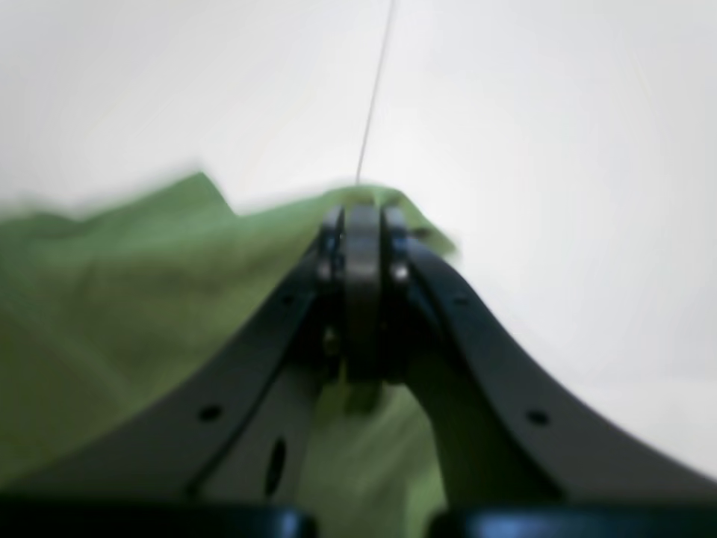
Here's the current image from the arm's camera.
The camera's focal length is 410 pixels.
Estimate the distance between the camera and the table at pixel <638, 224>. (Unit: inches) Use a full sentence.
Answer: The picture puts the table at pixel <638, 224> at a depth of 9in.
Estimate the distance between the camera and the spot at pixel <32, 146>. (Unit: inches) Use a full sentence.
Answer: The picture puts the spot at pixel <32, 146> at a depth of 8in.
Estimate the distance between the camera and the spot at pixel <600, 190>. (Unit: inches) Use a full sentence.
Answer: The picture puts the spot at pixel <600, 190> at a depth of 9in.
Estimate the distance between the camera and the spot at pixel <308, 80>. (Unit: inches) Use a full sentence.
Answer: The picture puts the spot at pixel <308, 80> at a depth of 9in.
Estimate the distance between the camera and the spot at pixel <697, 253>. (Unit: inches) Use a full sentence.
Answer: The picture puts the spot at pixel <697, 253> at a depth of 9in.
